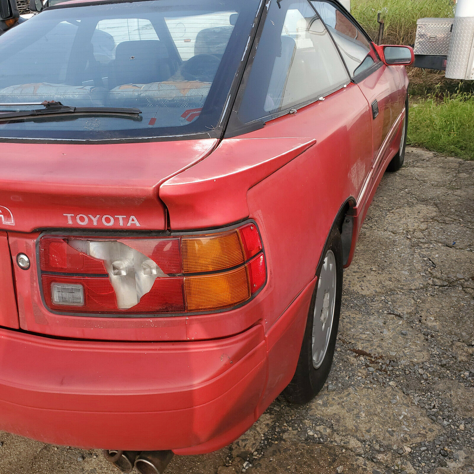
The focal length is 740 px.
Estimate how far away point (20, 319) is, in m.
1.765
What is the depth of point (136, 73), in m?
2.185
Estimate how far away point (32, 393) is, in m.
1.698
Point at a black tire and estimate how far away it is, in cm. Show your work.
Position in the image: (304, 367)
Endpoints: (301, 402), (338, 232)
Size in pixels = sqrt((338 - 301)^2 + (402 - 232)^2) = 174 px
Actual size ≈ 53.9 cm
Distance from the camera = focal length * actual size / size in pixels = 740 * 53.9 / 174 = 229.2 cm
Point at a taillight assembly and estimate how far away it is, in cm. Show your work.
Position in the image: (150, 272)
Endpoints: (41, 276), (264, 267)
Size in pixels = sqrt((264 - 41)^2 + (276 - 267)^2) = 223 px
Actual size ≈ 51.6 cm
Distance from the camera = focal length * actual size / size in pixels = 740 * 51.6 / 223 = 171.2 cm
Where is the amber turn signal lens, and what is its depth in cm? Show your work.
Position in the image: (217, 290)
Endpoints: (186, 296), (248, 284)
Size in pixels = sqrt((248 - 186)^2 + (296 - 284)^2) = 63 px
Actual size ≈ 14.8 cm
Distance from the camera = focal length * actual size / size in pixels = 740 * 14.8 / 63 = 173.8 cm
